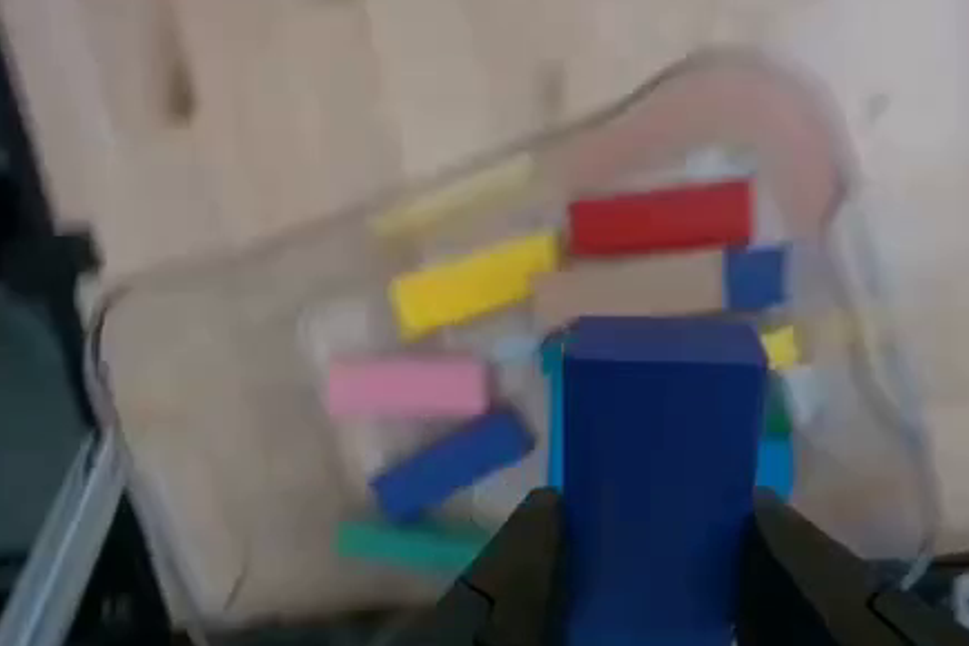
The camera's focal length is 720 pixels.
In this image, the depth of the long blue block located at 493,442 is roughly 32 cm.
